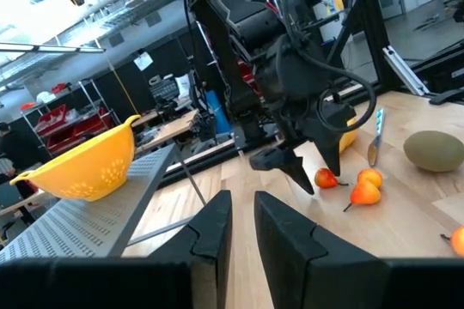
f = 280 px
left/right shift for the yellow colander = Left 18 cm.
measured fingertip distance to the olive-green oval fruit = 36 cm.
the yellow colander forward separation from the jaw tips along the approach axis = 22 cm.
